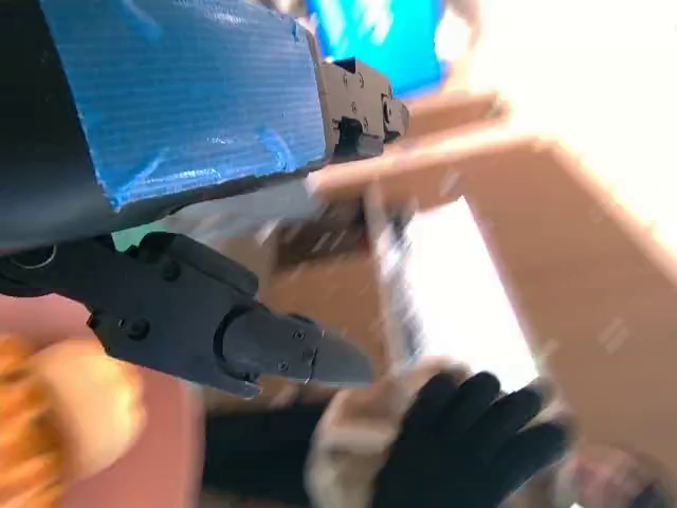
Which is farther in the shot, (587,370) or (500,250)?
(500,250)

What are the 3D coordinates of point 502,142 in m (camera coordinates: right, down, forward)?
(1.366, -0.941, 3.403)

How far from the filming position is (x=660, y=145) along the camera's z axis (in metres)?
2.651

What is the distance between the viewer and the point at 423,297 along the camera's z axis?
2.498 meters

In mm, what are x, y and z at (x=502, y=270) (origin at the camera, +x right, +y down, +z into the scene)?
(1012, 85, 2526)

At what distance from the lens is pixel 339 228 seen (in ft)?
10.062

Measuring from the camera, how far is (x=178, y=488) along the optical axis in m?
0.275

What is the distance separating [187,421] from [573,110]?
3701 millimetres

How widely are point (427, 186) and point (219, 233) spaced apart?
7.706 ft

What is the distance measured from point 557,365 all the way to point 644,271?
2.742ft

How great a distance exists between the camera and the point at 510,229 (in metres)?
2.750

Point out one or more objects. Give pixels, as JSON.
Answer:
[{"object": "bread", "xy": [58, 419]}]

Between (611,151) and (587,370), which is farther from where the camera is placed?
(611,151)

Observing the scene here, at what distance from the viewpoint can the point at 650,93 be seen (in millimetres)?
2699

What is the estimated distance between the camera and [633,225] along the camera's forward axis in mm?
2564

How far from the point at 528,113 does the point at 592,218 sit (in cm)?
125.9

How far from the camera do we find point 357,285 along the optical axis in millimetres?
2661
